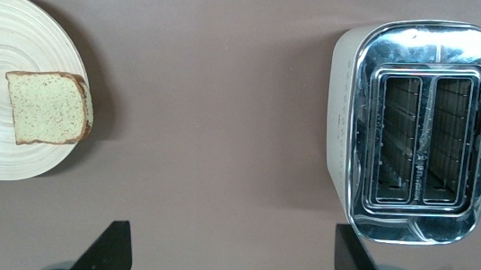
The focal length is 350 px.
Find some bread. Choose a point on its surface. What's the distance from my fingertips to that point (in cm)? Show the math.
Where the fingertips would meet: at (235, 231), depth ≈ 16.4 cm
Bread: at (52, 108), depth ≈ 52.6 cm
Ahead = object depth − fingertip depth = 52.6 − 16.4 = 36.2 cm
Right of the fingertips ≈ -30.4 cm
Down from the fingertips ≈ -5.4 cm
Straight-line distance = √(ahead² + right² + down²) = √(36.2² + (-30.4)² + (-5.4)²) = 47.6 cm
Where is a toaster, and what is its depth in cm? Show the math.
Position in the image: (415, 85)
Opposite edges: (403, 242), (420, 20)
Size in pixels = √((420 − 403)² + (242 − 20)²) = 223 px
Real size ≈ 24.4 cm
Depth = focal length × real size ÷ size in pixels = 350 × 24.4 ÷ 223 = 38.3 cm
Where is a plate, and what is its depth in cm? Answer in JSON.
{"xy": [14, 36], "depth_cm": 54.1}
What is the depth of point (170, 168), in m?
0.58
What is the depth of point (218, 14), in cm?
53.1
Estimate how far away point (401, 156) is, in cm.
40.5
